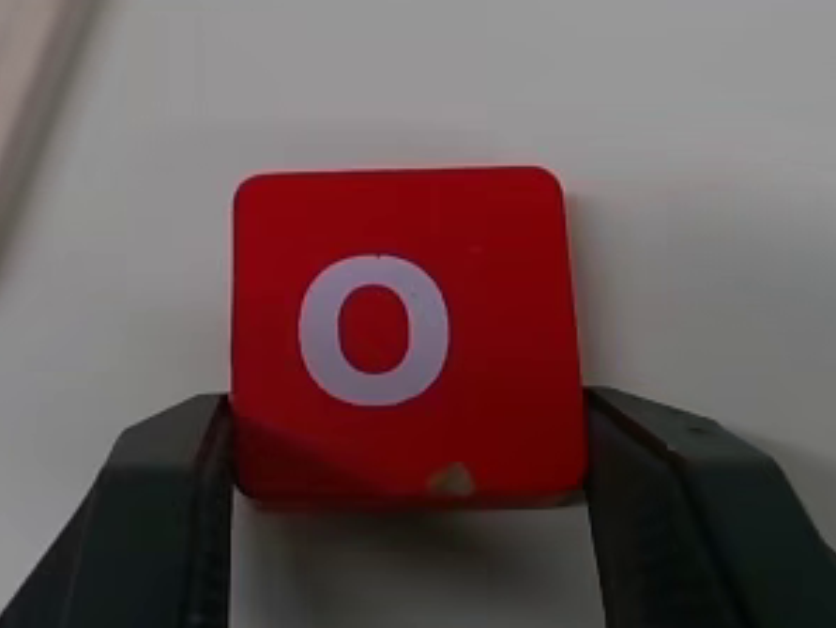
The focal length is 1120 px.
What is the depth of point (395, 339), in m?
0.098
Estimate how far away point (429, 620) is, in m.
0.107
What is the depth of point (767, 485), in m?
0.075
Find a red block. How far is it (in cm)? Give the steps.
Position in the image: (403, 305)
Endpoints: (230, 342), (577, 334)
Apparent size = √((577 - 230)² + (342 - 334)²) = 347 px
True size ≈ 3.0 cm
Depth = focal length · true size / apparent size = 1120 · 3.0 / 347 = 9.7 cm
